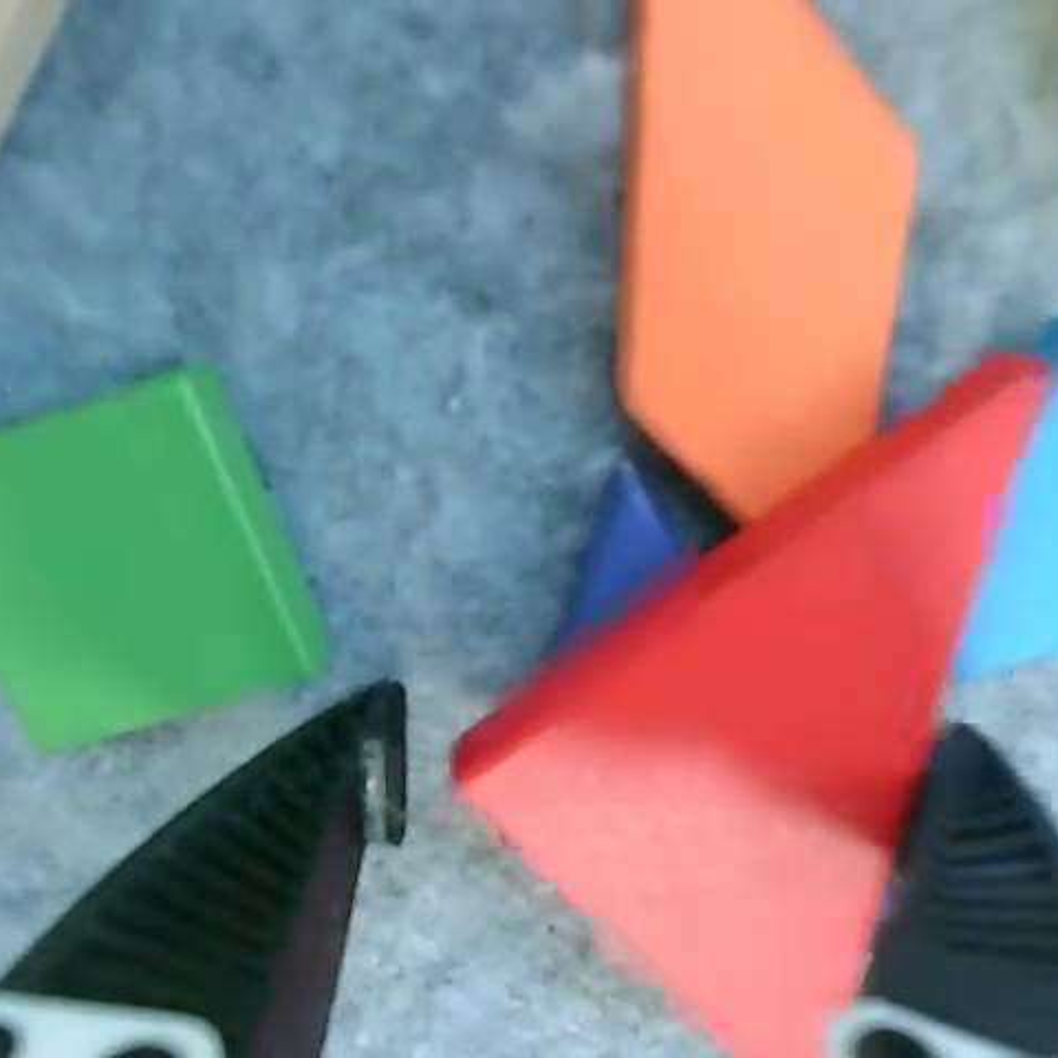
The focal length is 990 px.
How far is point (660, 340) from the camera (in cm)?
9.4
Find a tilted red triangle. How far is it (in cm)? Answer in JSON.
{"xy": [763, 706], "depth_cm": 10.0}
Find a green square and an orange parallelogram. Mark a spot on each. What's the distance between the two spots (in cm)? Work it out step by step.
Green square: at (102, 554), depth ≈ 10.3 cm
Orange parallelogram: at (763, 221), depth ≈ 9.0 cm
Offset across the image ≈ 7.1 cm
Depth offset = 10.3 − 9.0 = 1.3 cm
Total distance = √(offset across the image² + depth offset²) = √(7.1² + 1.3²) = 7.2 cm
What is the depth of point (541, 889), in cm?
13.0
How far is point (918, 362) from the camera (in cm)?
10.4
